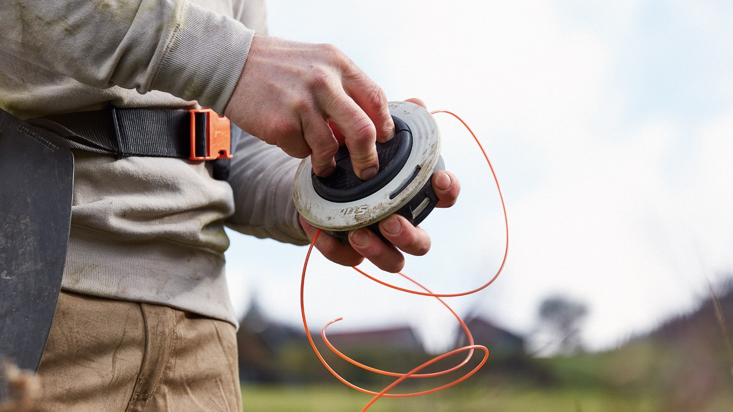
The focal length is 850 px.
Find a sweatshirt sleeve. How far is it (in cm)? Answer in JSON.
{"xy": [263, 191], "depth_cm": 88.1}
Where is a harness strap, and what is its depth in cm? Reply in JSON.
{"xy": [146, 134], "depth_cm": 74.0}
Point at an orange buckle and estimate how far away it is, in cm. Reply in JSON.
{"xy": [209, 135], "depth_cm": 79.3}
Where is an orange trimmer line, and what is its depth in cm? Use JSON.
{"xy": [415, 292], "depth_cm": 81.5}
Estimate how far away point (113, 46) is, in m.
0.633
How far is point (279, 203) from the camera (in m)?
0.870
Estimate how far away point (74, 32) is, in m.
0.630
